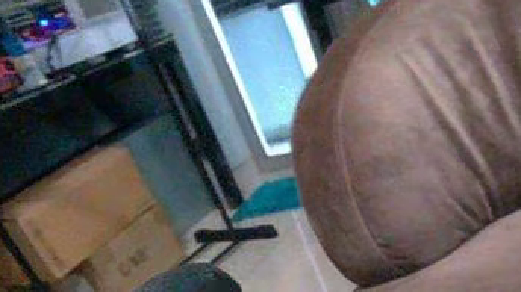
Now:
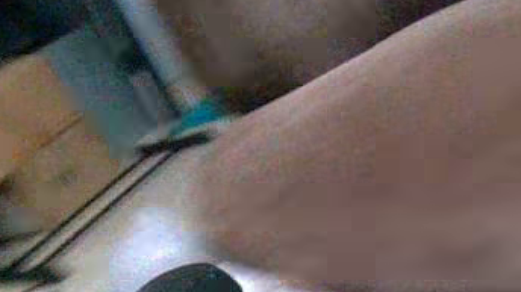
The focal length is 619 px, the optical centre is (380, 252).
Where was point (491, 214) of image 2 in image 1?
out of view
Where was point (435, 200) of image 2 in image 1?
out of view
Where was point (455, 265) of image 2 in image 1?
out of view
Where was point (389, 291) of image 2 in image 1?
out of view
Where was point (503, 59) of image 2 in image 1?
out of view
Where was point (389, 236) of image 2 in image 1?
out of view
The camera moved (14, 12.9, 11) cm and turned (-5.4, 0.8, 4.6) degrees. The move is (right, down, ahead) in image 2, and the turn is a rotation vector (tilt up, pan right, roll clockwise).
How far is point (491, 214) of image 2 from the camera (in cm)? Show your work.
Same point in image 1: out of view, so can't triangulate
Depth: about 34.4 cm
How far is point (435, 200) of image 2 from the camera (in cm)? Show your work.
Same point in image 1: out of view, so can't triangulate
Depth: about 36.5 cm
